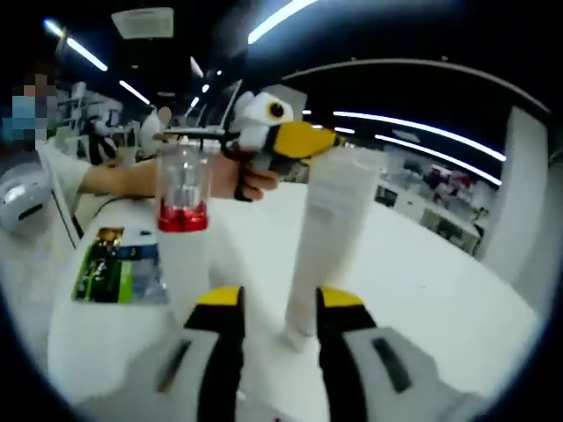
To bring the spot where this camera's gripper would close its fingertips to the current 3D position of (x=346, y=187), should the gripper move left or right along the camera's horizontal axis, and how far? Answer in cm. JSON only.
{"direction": "right", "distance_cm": 2.9}

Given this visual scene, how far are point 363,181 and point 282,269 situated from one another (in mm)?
212

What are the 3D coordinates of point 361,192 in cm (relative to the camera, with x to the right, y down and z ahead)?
(4.8, -1.0, 10.1)

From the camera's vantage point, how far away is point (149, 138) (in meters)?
1.574

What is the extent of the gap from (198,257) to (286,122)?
0.406 feet

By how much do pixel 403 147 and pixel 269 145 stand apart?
5.496m

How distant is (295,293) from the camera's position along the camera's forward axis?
0.141m

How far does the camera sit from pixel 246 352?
136mm

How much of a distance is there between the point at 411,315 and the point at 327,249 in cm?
24.0

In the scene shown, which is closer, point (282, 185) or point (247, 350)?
point (247, 350)

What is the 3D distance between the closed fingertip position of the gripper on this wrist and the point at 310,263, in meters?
0.019

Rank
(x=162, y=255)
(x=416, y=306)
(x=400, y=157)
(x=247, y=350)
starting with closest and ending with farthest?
1. (x=162, y=255)
2. (x=247, y=350)
3. (x=416, y=306)
4. (x=400, y=157)

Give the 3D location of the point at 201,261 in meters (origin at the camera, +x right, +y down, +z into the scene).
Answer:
(-0.057, 0.039, 0.121)

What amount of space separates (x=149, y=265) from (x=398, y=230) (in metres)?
0.714

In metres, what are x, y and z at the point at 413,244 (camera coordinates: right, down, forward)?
(0.429, 0.117, 0.470)

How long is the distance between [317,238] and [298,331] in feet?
0.314

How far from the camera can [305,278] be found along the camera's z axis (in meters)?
0.131

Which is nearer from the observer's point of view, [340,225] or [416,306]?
[340,225]

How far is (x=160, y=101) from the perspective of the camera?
163.07 inches

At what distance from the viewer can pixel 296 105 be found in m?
4.467

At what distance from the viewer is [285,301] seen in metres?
0.214

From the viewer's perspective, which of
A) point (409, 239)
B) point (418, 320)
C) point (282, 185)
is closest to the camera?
point (418, 320)

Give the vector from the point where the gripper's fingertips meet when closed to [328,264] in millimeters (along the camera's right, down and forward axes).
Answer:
(21, -17, -9)

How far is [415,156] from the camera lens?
3.867 metres

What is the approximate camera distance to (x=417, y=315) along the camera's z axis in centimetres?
19.7

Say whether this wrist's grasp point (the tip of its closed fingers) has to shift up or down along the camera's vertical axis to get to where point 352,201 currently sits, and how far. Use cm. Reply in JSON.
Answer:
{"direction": "up", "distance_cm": 5.9}

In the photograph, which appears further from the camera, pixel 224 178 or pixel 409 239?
pixel 409 239
